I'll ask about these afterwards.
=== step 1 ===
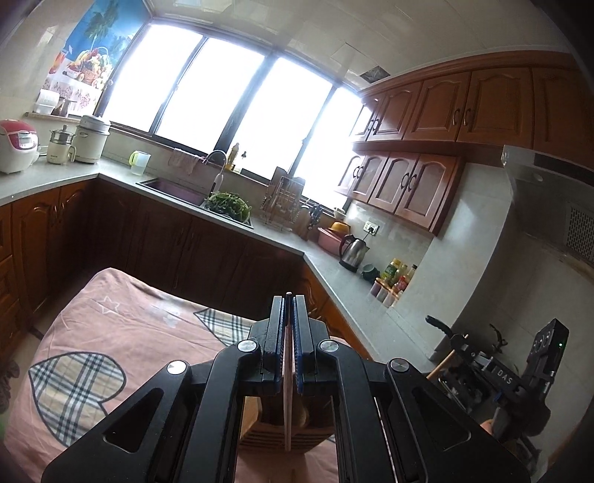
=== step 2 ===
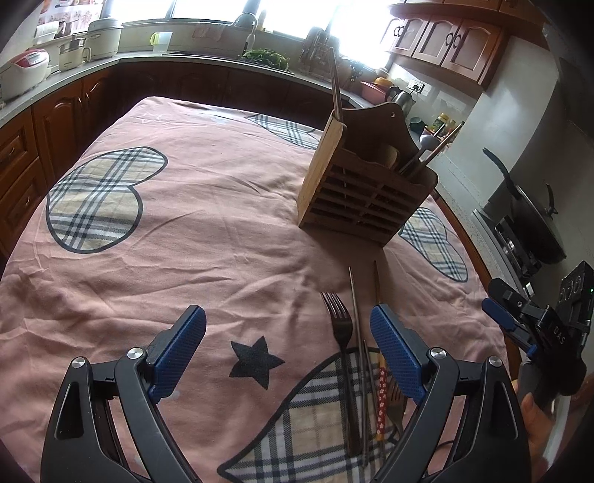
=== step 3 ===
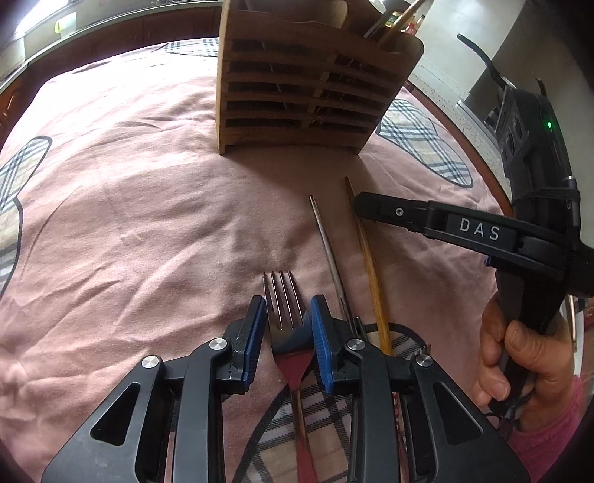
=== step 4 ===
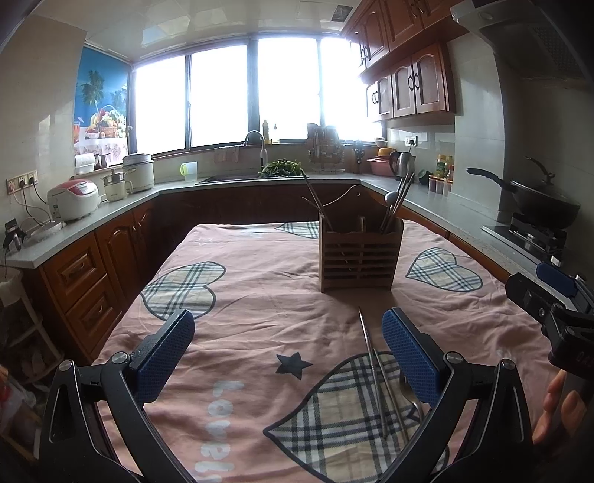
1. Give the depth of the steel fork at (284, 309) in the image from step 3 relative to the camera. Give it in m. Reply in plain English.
The camera is separated from the steel fork at (284, 309) in the image from step 3 by 0.13 m.
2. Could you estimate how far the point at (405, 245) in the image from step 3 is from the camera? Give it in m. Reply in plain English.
The depth at the point at (405, 245) in the image from step 3 is 0.17 m.
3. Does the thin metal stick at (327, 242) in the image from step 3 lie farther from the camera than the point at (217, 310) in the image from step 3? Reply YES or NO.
YES.
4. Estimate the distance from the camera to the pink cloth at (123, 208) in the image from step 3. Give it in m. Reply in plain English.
The distance from the camera to the pink cloth at (123, 208) in the image from step 3 is 0.13 m.
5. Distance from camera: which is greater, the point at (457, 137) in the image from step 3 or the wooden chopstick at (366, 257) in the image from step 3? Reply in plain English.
Of the point at (457, 137) in the image from step 3 and the wooden chopstick at (366, 257) in the image from step 3, the one with the larger depth is the point at (457, 137) in the image from step 3.
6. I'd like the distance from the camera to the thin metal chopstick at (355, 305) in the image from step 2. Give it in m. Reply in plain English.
The distance from the camera to the thin metal chopstick at (355, 305) in the image from step 2 is 0.24 m.
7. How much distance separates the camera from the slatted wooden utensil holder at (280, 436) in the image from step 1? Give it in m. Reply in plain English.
Relative to the camera, the slatted wooden utensil holder at (280, 436) in the image from step 1 sits at a depth of 0.25 m.
